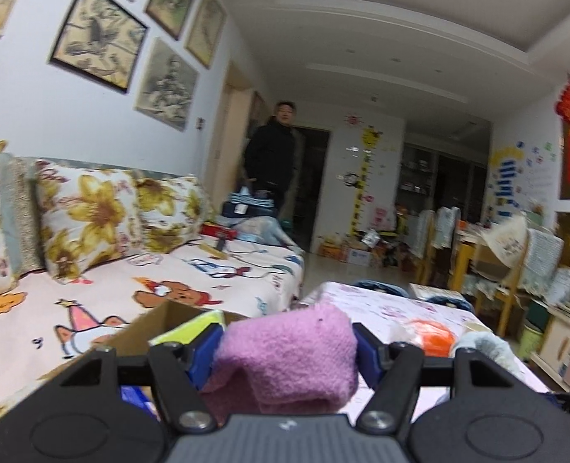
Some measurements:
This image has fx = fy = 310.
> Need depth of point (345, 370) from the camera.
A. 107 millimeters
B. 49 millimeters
A
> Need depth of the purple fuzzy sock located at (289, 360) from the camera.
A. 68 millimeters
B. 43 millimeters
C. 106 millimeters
C
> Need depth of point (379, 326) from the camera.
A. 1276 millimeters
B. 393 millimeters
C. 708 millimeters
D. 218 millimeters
C
